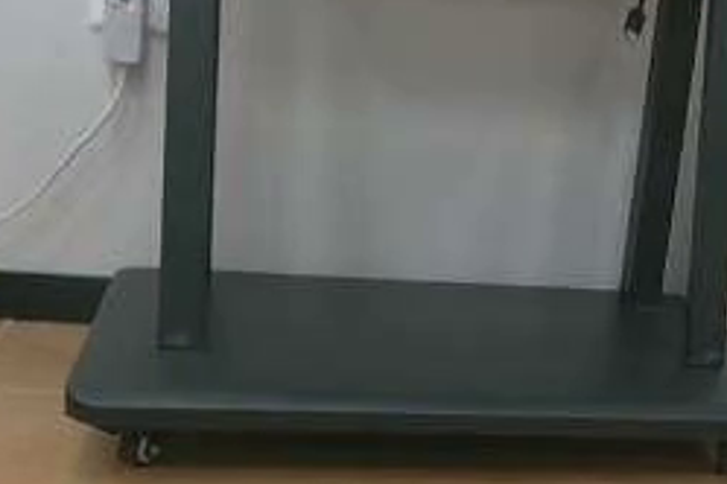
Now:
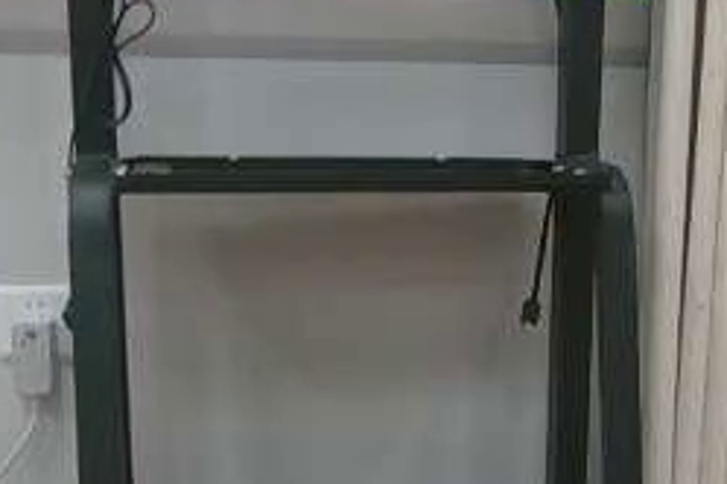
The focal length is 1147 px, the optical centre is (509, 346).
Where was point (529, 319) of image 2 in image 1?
[633, 28]
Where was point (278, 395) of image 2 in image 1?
[365, 101]
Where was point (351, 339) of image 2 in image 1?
[444, 51]
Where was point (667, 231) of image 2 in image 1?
out of view
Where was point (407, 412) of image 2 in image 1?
[493, 137]
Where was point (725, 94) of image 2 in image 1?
out of view
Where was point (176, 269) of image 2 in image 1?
out of view
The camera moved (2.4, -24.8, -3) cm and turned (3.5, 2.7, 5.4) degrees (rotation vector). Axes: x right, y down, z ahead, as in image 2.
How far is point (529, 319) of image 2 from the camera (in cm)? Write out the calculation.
Match in image 1: (633, 28)
Lens distortion: small
Corrected for the turn = (633, 28) rotated by (-3.5, -2.7, -5.4) degrees = (551, 96)
Shift in y = 96 - 319 = -223 px
Pixels from centre = 96 - 346 = -250 px
Depth = (focal length × move down - pixels from centre × move ahead) / shift = (1147 × (-24.8) - (-250) × (-3)) / (-223) = (-28445.6 - 750) / (-223) = -29195.6 / (-223) = 130.9 cm
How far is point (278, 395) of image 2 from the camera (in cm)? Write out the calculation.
Match in image 1: (365, 101)
Lens distortion: small
Corrected for the turn = (365, 101) rotated by (-3.5, -2.7, -5.4) degrees = (293, 189)
Shift in y = 189 - 395 = -206 px
Pixels from centre = 189 - 346 = -157 px
Depth = (focal length × move down - pixels from centre × move ahead) / shift = (1147 × (-24.8) - (-157) × (-3)) / (-206) = (-28445.6 - 471) / (-206) = -28916.6 / (-206) = 140.4 cm
